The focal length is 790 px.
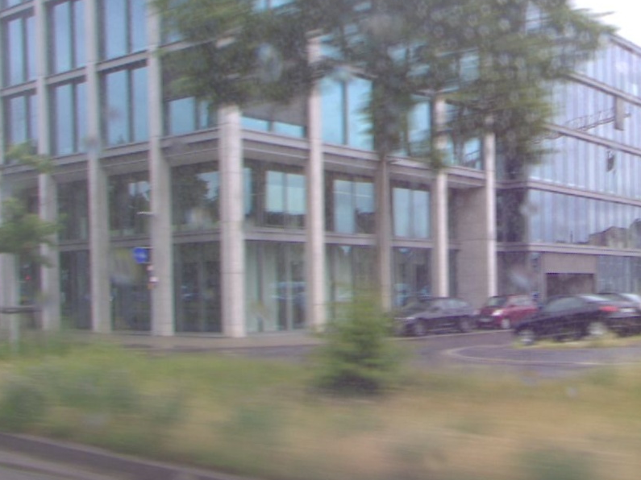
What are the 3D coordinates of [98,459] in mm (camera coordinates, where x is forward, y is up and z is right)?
(7880, -1983, -2014)

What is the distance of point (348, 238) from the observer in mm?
36462

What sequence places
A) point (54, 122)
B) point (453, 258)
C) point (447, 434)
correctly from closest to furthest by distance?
point (447, 434)
point (54, 122)
point (453, 258)

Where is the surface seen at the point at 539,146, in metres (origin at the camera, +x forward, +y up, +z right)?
(10.57, 1.26, 2.97)

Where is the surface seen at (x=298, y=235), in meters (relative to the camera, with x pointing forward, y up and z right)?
(34.54, 0.18, -0.82)

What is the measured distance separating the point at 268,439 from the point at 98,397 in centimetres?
224

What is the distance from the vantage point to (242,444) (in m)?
7.13

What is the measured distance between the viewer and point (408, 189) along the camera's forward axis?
42038 mm

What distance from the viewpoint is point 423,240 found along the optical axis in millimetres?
39890

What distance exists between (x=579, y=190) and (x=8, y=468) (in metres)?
43.8

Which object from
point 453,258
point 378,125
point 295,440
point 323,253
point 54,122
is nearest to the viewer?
point 295,440

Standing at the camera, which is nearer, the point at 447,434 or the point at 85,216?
the point at 447,434

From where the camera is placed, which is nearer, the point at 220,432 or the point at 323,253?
the point at 220,432

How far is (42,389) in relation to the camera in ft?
31.9

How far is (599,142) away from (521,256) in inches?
424

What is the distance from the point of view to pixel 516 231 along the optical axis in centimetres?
4853

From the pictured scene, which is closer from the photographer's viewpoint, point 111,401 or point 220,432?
point 220,432

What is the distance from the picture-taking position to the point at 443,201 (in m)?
38.1

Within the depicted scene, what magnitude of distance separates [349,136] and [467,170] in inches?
318

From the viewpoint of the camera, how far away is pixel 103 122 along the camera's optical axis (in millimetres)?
36446

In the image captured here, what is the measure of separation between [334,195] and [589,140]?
20506 millimetres

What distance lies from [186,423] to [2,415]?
2608 millimetres

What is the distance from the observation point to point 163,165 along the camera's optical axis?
109 feet
